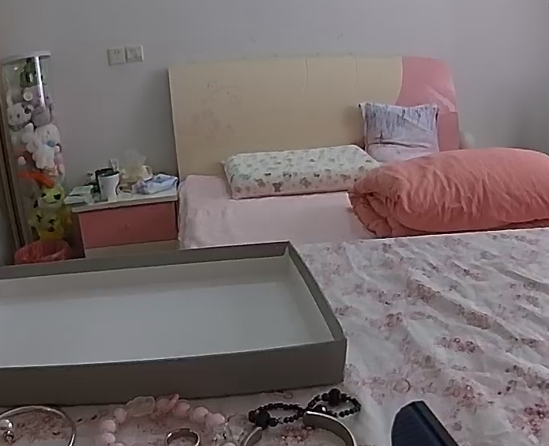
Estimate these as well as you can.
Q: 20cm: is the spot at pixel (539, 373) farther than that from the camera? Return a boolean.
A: True
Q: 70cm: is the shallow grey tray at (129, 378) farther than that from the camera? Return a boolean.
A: False
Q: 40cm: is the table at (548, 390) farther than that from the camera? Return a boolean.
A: False
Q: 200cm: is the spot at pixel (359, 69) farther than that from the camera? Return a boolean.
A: True
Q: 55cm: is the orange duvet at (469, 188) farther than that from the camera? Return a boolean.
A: True
